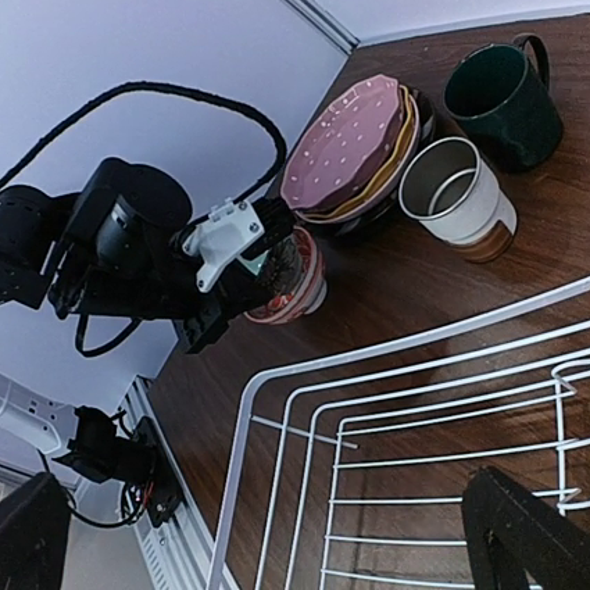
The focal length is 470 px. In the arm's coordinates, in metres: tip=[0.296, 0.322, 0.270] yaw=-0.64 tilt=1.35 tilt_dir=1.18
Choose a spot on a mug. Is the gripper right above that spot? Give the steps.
Mug: pixel (522, 118)
Where the gripper would land: (576, 541)
Error right in the image ≈ 0.108 m, after correcting for the viewing angle (in raw pixels, the point is left of the landing spot)
Error up in the image ≈ 0.286 m
Image right, in the arm's axes = (cos(yaw), sin(yaw)) = (cos(-0.64), sin(-0.64)) = (0.802, -0.597)
Image up, in the arm's axes = (-sin(yaw), cos(yaw)) = (0.597, 0.802)
Move = error right * image right + error up * image up = 0.108 * (0.802, -0.597) + 0.286 * (0.597, 0.802) = (0.257, 0.165) m
New position = tip + move = (0.296, 0.322) + (0.257, 0.165) = (0.553, 0.487) m
Distance to move = sqrt(0.257^2 + 0.165^2) = 0.305 m
Lined up (within 0.02 m)? 0.305 >= 0.02, so no
